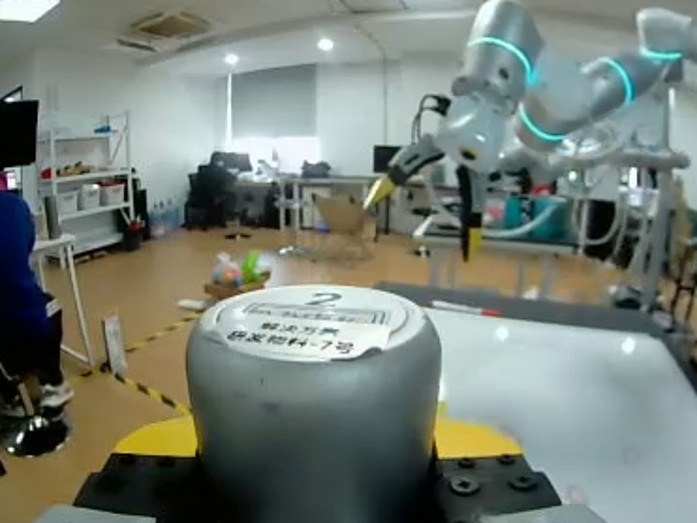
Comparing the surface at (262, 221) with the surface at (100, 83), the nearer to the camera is the surface at (100, 83).
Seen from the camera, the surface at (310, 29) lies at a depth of 3.82 metres.
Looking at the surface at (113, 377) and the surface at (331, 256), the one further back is the surface at (331, 256).
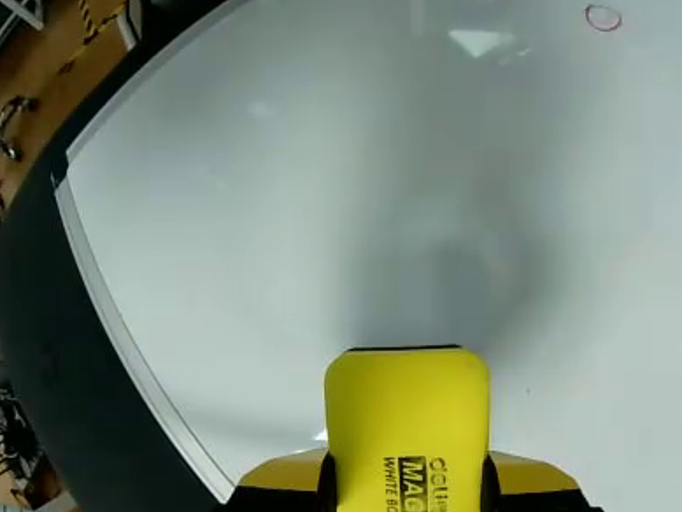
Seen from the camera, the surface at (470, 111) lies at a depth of 0.17 metres.
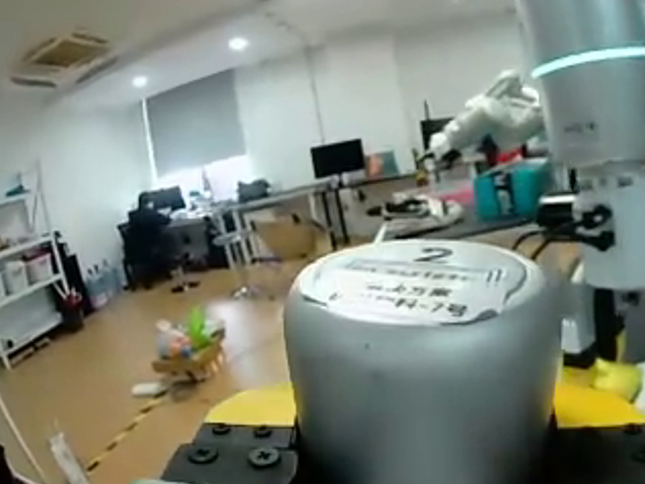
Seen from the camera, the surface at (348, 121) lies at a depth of 4.85 metres.
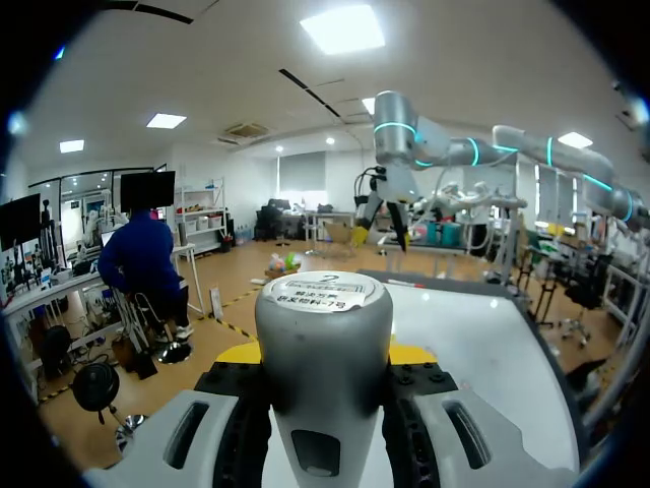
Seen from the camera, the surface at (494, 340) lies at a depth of 0.38 metres.
